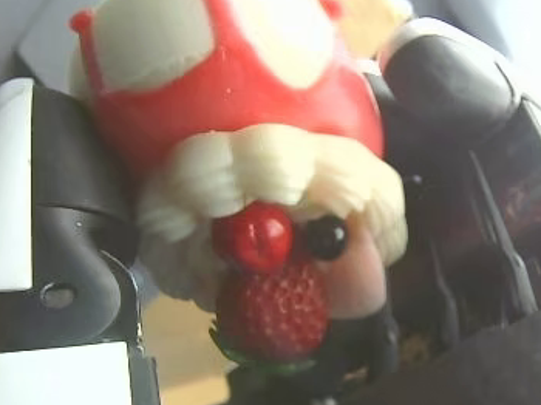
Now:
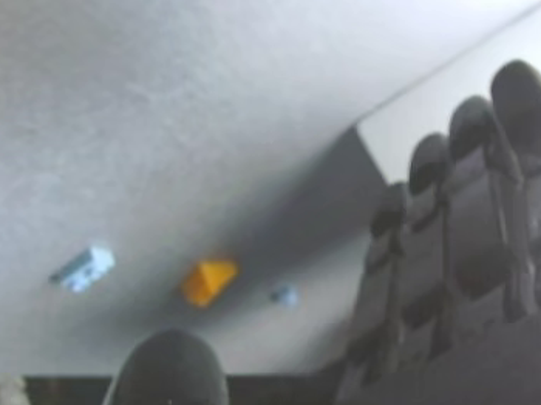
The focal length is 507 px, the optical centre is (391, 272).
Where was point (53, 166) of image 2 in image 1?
out of view
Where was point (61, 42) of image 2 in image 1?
out of view
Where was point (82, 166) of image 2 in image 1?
out of view
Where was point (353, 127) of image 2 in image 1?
[18, 52]
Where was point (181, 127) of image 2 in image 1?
out of view
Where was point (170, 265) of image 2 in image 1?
out of view
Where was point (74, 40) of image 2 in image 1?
out of view
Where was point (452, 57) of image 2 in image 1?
out of view
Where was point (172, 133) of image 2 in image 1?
out of view
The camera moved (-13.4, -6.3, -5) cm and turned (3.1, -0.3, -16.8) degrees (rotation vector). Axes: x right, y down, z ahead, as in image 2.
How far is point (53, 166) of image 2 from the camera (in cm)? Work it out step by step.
Same point in image 1: out of view, so can't triangulate
Depth by eye ≈ 24.3 cm
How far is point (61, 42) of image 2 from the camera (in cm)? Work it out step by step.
Same point in image 1: out of view, so can't triangulate
Depth by eye ≈ 19.1 cm
